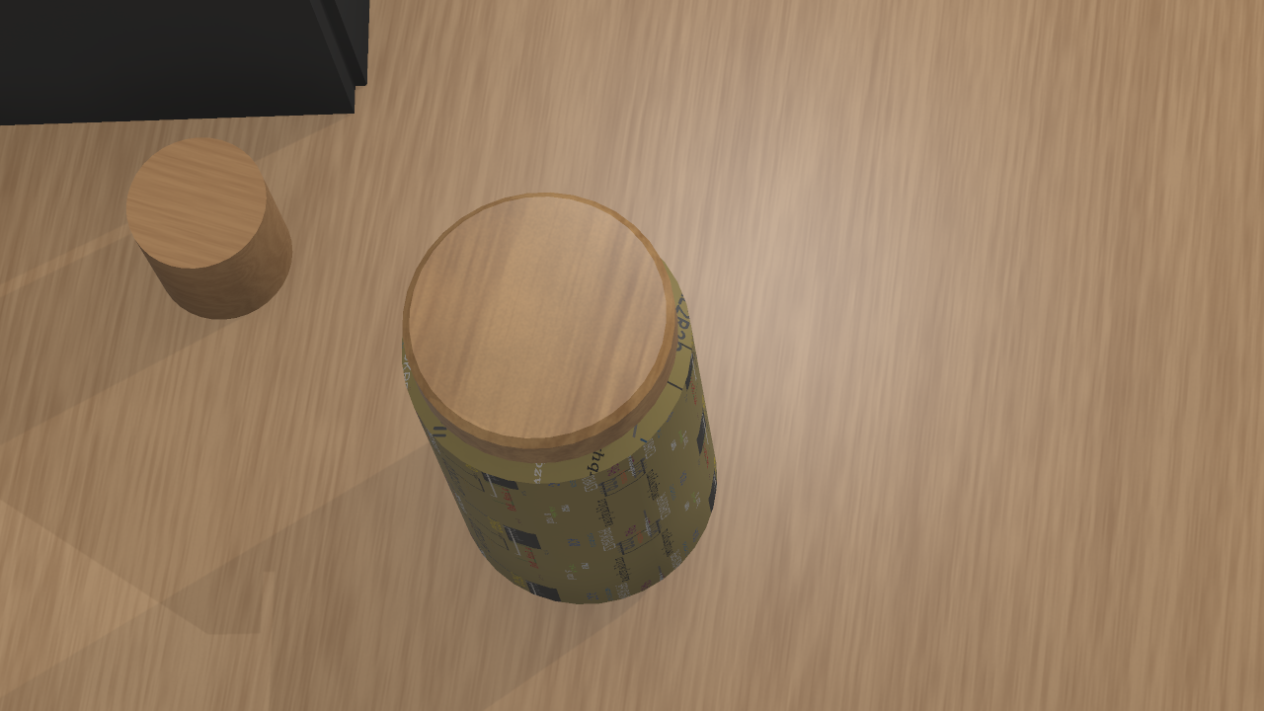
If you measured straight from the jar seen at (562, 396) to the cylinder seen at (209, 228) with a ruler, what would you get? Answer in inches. 6.6
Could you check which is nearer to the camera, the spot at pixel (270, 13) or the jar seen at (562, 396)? jar seen at (562, 396)
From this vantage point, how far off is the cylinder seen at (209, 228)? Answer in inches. 34.8
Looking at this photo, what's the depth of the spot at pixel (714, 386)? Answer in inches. 35.3
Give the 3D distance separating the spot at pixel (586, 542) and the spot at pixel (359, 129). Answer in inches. 7.0
